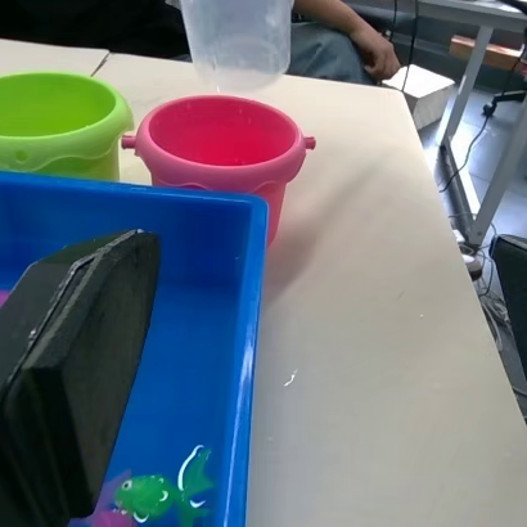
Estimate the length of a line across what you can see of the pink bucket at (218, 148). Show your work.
Physical size ≈ 10.6 cm
Edge pixels: (149, 113), (286, 183)
Size in pixels = √((286 - 149)² + (183 - 113)²) = 154 px
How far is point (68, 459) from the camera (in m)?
0.061
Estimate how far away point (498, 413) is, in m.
0.296
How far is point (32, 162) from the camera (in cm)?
31.2
